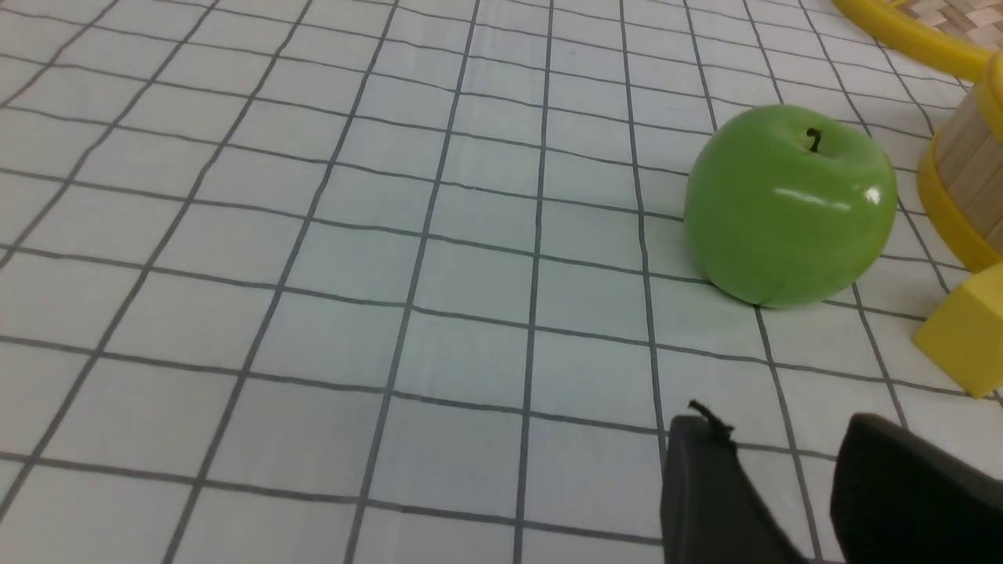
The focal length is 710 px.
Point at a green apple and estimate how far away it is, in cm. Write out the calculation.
Pixel: (792, 197)
Opposite edges: (692, 170), (882, 249)
Apparent size = sqrt((882 - 692)^2 + (249 - 170)^2) = 206 px
Actual size ≈ 7.7 cm
Distance = focal length * actual size / apparent size = 710 * 7.7 / 206 = 26.5 cm
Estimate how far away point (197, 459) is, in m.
0.214
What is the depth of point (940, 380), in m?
0.287
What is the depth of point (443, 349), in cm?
25.8
